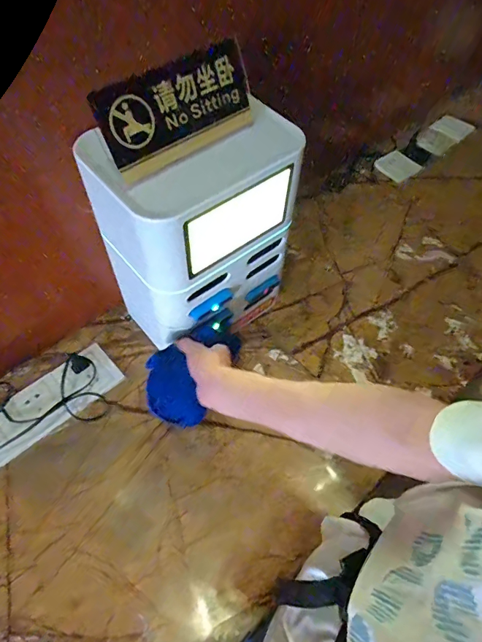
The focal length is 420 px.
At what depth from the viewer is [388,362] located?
70.7 cm

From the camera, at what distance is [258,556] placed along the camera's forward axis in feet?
1.838

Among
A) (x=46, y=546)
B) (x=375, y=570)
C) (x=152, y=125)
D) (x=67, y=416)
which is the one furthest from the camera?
(x=67, y=416)

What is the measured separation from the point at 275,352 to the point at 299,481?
0.689 ft

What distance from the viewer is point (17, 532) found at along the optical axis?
0.559m

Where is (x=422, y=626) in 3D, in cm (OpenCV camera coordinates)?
(12.5, 21.0, 28.8)

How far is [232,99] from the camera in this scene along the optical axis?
491 millimetres

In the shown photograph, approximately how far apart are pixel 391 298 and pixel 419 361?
0.125 m

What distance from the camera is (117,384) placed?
0.662 meters

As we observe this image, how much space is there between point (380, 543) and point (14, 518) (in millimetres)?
474

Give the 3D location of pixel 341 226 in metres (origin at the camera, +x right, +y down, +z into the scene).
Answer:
(0.202, -0.190, 0.842)

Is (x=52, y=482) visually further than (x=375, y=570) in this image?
Yes

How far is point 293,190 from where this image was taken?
544 mm

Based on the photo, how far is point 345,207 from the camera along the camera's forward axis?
85.8 cm

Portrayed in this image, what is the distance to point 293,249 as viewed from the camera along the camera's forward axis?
822mm

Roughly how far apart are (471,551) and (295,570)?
1.104 ft

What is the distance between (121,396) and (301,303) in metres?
0.349

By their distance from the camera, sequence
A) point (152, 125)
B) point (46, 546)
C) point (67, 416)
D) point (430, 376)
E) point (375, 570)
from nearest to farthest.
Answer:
point (375, 570)
point (152, 125)
point (46, 546)
point (67, 416)
point (430, 376)

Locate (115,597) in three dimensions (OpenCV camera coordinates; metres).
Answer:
(-0.157, 0.347, 0.525)

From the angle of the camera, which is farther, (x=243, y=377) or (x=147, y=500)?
(x=147, y=500)

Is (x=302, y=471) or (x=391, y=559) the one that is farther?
(x=302, y=471)

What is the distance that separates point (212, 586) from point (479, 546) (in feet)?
1.243

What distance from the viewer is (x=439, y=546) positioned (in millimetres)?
334
